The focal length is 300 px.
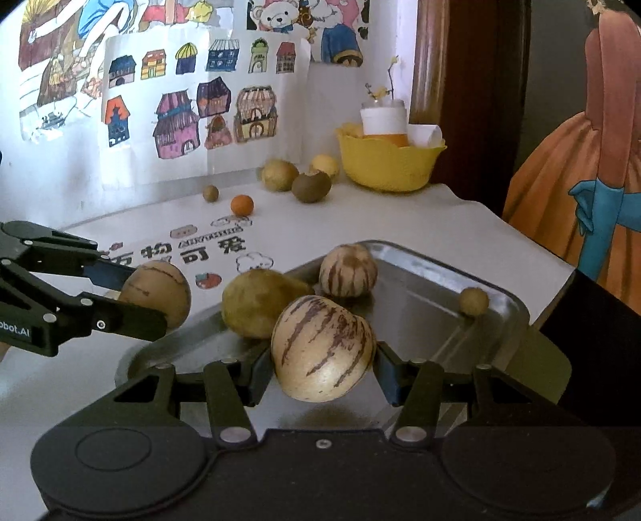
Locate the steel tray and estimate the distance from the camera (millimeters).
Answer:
(497, 297), 248 millimeters

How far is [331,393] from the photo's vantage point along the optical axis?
0.403 ft

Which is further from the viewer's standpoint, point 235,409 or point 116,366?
point 116,366

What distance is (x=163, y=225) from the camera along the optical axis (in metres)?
0.385

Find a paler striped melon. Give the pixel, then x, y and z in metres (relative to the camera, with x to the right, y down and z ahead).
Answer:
[323,348], at (0.000, 0.029, 0.120)

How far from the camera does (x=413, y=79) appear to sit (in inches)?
20.07

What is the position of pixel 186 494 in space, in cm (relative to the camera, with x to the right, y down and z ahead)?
(-2.3, 3.6, 3.6)

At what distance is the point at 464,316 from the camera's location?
24.4cm

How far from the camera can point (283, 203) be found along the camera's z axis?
454 millimetres

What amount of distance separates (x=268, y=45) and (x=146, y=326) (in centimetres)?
49.0

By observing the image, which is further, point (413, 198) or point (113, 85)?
point (413, 198)

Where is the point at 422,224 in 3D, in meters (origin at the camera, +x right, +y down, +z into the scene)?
(0.142, -0.075, 0.415)

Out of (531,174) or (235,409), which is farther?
(531,174)

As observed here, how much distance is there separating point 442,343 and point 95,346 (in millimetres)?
293

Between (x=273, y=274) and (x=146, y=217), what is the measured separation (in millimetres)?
318

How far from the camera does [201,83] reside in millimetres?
374

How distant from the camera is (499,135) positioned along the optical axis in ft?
1.929

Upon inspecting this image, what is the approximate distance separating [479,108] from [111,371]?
2.648 ft

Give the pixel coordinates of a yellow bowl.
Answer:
[387, 166]

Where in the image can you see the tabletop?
(361, 217)

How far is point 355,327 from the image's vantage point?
0.423ft
